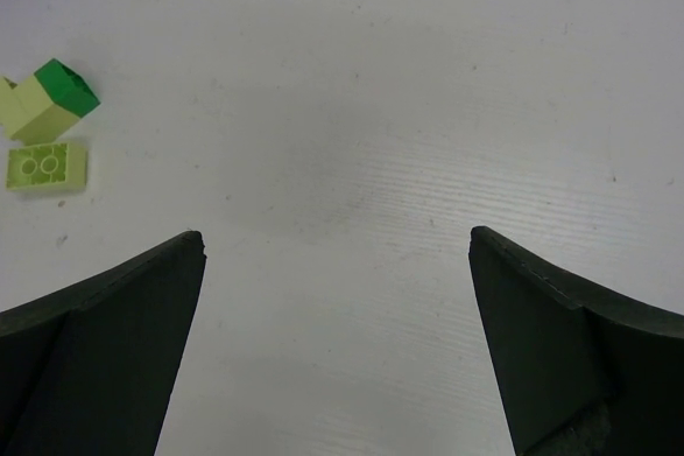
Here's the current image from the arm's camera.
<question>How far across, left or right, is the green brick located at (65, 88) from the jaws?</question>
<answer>left 0.20 m</answer>
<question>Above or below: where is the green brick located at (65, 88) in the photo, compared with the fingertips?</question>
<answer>above</answer>
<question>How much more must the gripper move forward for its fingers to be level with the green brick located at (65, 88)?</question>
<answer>0.18 m</answer>
